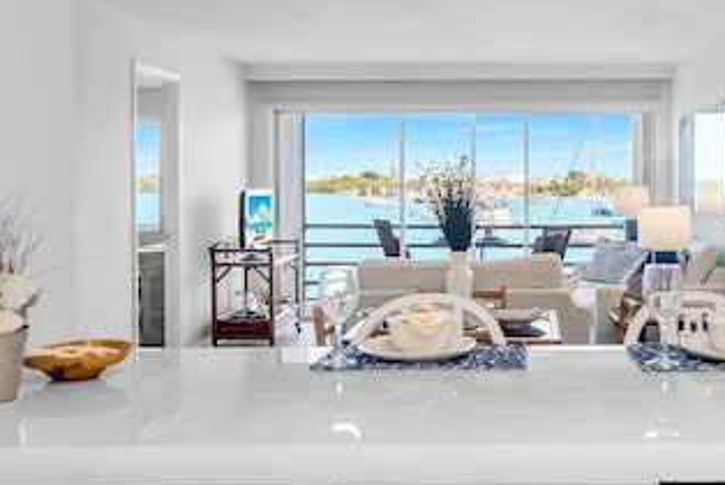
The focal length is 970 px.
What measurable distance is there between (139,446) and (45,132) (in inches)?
37.9

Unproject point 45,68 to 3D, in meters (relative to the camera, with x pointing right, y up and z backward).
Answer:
(-0.65, 0.37, -2.11)

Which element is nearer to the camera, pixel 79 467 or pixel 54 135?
pixel 79 467

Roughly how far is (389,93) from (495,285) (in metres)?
4.32

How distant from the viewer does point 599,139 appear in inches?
386

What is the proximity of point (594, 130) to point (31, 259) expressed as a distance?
330 inches

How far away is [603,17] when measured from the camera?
6272mm

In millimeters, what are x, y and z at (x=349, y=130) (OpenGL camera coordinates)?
(-120, 1178, -10227)

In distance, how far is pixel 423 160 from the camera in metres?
9.97

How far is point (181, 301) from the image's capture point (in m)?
7.73

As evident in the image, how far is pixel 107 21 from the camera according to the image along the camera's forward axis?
242 inches

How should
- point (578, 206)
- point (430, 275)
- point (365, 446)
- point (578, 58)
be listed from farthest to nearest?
1. point (578, 206)
2. point (578, 58)
3. point (430, 275)
4. point (365, 446)

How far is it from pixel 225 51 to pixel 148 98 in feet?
2.58

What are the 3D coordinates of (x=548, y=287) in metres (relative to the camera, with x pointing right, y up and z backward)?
(1.05, -0.25, -5.41)

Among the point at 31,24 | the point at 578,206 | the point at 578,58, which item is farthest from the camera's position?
the point at 578,206

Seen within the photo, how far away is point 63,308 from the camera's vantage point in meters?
2.25

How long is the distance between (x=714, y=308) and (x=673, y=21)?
4.90 meters

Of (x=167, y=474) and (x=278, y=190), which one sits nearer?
(x=167, y=474)

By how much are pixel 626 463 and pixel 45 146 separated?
141 centimetres

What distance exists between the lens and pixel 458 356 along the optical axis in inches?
76.8

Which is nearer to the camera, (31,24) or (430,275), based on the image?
(31,24)

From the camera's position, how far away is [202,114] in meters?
8.08

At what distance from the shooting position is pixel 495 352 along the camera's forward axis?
6.54ft
